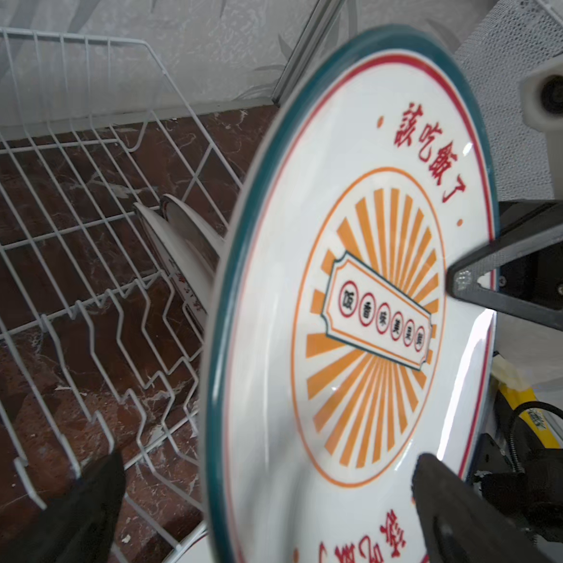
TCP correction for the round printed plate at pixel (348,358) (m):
right by 0.03, up by 0.01
